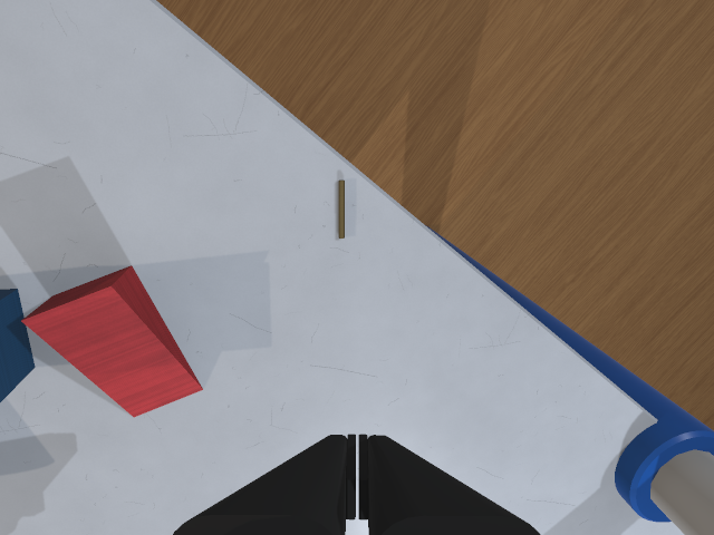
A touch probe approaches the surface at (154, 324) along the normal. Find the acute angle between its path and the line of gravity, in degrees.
89 deg.
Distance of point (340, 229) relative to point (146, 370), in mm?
139mm.
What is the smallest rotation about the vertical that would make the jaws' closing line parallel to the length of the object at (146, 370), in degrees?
70 deg.
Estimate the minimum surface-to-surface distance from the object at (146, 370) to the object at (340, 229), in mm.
113mm.
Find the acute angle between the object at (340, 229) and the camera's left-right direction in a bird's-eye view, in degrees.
89 deg.
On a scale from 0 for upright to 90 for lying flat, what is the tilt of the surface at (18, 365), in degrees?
0 deg.
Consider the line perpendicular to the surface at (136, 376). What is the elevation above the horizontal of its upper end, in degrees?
70 deg.
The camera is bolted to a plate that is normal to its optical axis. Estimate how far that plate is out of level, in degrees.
21 deg.
